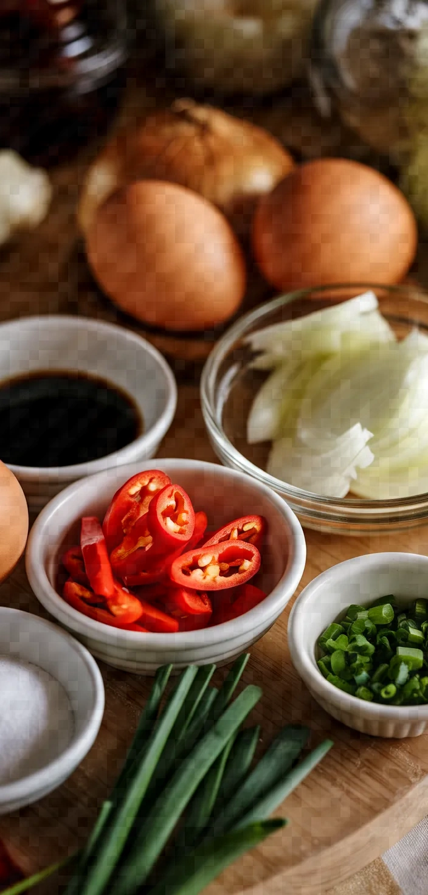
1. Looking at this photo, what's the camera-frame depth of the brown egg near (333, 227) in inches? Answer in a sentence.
The depth of the brown egg near (333, 227) is 19.4 in.
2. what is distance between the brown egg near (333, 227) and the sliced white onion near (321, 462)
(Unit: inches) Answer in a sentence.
In the real scene, the brown egg near (333, 227) and the sliced white onion near (321, 462) are separated by 4.3 in, point to point.
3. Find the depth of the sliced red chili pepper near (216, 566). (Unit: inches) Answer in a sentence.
The distance between the lens and the sliced red chili pepper near (216, 566) is 15.6 in.
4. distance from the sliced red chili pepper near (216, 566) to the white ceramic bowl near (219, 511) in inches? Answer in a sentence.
A string stretched from the sliced red chili pepper near (216, 566) to the white ceramic bowl near (219, 511) would measure 1.3 in.
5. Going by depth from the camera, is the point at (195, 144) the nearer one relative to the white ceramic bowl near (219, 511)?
no
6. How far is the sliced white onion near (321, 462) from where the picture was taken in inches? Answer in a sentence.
The camera sees the sliced white onion near (321, 462) at a depth of 17.0 in.
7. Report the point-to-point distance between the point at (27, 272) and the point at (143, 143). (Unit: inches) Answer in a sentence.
Going straight from the point at (27, 272) to the point at (143, 143) covers 3.1 in.
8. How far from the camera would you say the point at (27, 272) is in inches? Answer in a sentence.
The point at (27, 272) is at a depth of 22.5 in.
